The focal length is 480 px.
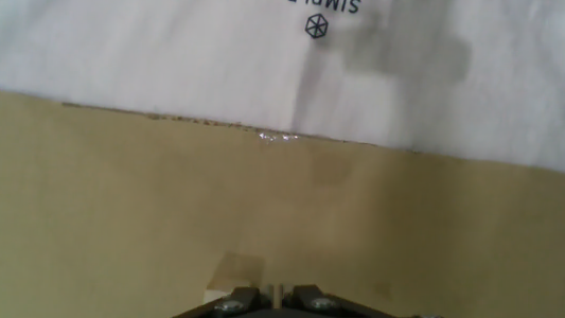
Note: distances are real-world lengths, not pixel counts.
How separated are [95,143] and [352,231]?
0.20m

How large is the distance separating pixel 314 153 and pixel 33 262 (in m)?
0.23

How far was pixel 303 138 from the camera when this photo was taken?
357mm

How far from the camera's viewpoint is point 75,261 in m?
0.36

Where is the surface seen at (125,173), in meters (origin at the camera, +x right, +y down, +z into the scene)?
(-0.117, 0.011, 0.359)

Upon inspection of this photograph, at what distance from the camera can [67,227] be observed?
360mm

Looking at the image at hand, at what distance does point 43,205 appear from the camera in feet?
1.18

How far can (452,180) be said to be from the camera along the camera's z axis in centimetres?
35.4

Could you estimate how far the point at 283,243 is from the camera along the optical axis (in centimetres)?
35.7

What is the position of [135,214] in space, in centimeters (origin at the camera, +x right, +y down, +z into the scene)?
(-11.0, 4.2, 35.9)

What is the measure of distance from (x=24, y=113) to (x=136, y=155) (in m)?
0.09

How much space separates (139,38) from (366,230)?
0.728ft

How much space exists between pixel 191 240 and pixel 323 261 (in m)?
0.10

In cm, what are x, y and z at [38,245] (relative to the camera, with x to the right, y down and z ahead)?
(-18.2, 6.5, 36.1)

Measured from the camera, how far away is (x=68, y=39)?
0.36 metres

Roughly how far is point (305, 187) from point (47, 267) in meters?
0.20

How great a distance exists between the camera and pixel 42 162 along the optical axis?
360 millimetres

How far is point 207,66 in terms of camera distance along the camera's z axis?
360 mm
